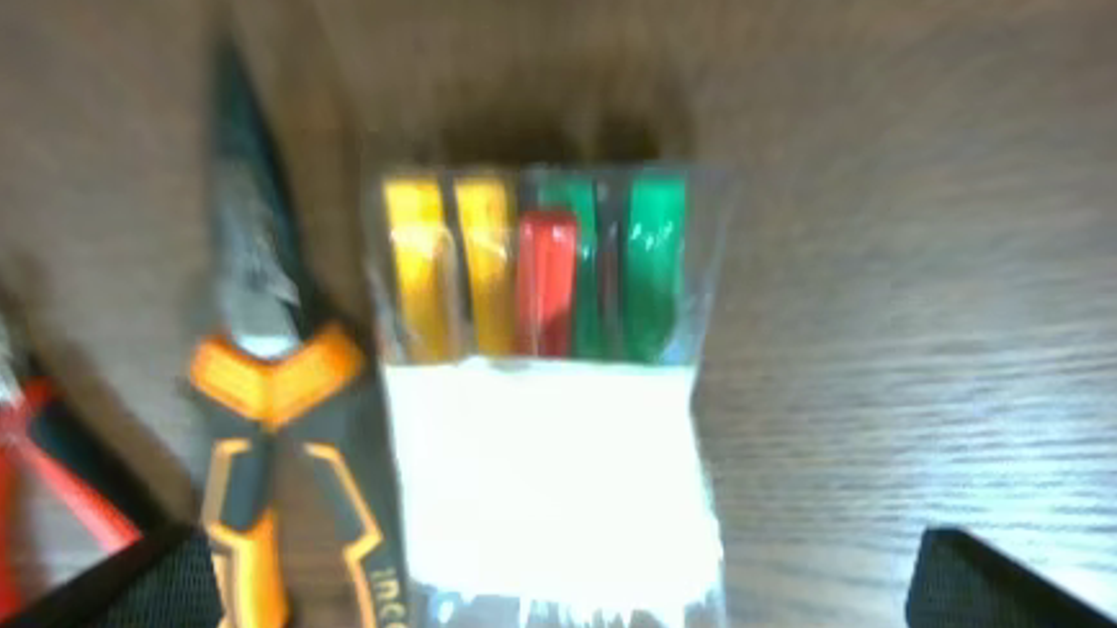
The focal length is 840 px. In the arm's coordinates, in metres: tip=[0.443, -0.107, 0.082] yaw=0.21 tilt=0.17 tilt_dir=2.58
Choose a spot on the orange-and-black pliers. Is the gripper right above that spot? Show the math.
Orange-and-black pliers: at (284, 379)
Where the gripper would land: (600, 324)
Offset right in the picture ≈ -0.068 m
Offset up in the picture ≈ -0.017 m
Picture right, in the arm's axes = (cos(yaw), sin(yaw)) = (cos(0.21), sin(0.21)) = (0.978, 0.208)
Picture up, in the arm's axes = (-sin(yaw), cos(yaw)) = (-0.208, 0.978)
Move = offset right × picture right + offset up × picture up = -0.068 × (0.978, 0.208) + (-0.017) × (-0.208, 0.978) = (-0.063, -0.031) m
Target = tip + move = (0.443, -0.107) + (-0.063, -0.031) = (0.380, -0.138) m
Distance to move = √((-0.063)² + (-0.031)²) = 0.070 m
Lined up (within 0.02 m)? 0.070 ≥ 0.02, so no
